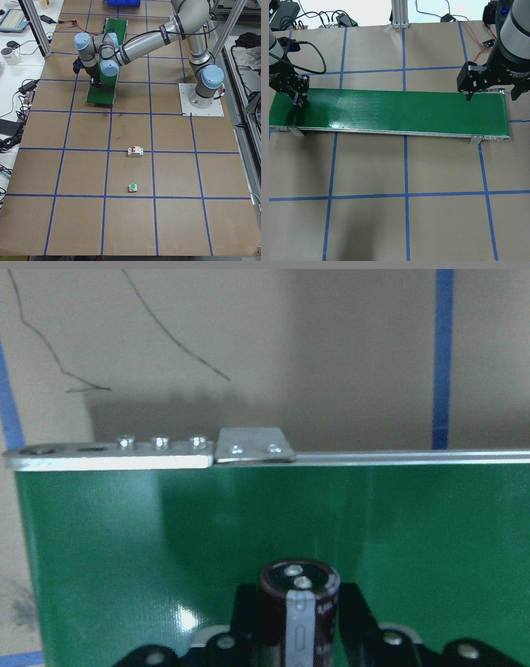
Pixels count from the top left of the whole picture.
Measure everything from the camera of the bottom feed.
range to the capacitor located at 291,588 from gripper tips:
31 millimeters
